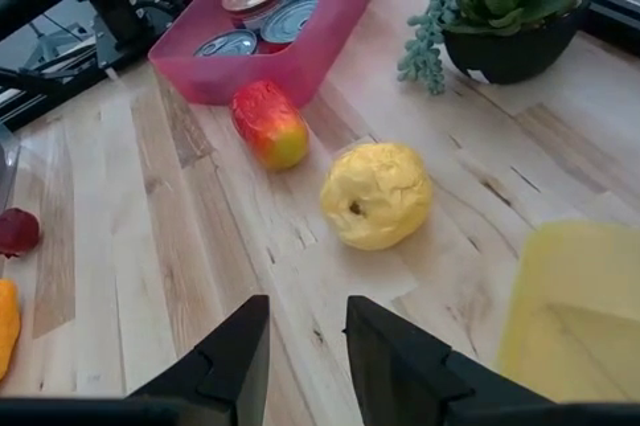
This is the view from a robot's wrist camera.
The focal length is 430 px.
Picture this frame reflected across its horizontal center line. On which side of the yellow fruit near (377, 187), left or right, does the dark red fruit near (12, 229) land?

left

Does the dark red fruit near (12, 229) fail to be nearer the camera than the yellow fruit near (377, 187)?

yes

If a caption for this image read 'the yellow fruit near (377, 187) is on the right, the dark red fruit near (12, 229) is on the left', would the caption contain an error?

no

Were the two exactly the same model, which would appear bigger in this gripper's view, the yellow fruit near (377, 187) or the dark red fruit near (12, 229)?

the yellow fruit

